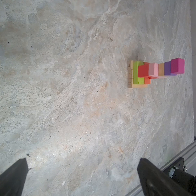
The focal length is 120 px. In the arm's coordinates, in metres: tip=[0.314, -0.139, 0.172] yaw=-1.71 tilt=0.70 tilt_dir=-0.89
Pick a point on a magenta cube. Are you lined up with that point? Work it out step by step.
Magenta cube: pixel (177, 66)
Spot straight below the gripper: (40, 125)
Offset right in the image ≈ 0.271 m
Offset up in the image ≈ 0.119 m
Image right, in the arm's axes = (cos(yaw), sin(yaw)) = (cos(-1.71), sin(-1.71)) = (-0.139, -0.990)
Image up, in the arm's axes = (-sin(yaw), cos(yaw)) = (0.990, -0.139)
Move = offset right × image right + offset up × image up = 0.271 × (-0.139, -0.990) + 0.119 × (0.990, -0.139) = (0.080, -0.285) m
New position = tip + move = (0.314, -0.139) + (0.080, -0.285) = (0.394, -0.424) m
Length of the move = √(0.080² + (-0.285)²) = 0.296 m
Lined up (within 0.02 m)? 0.296 ≥ 0.02, so no
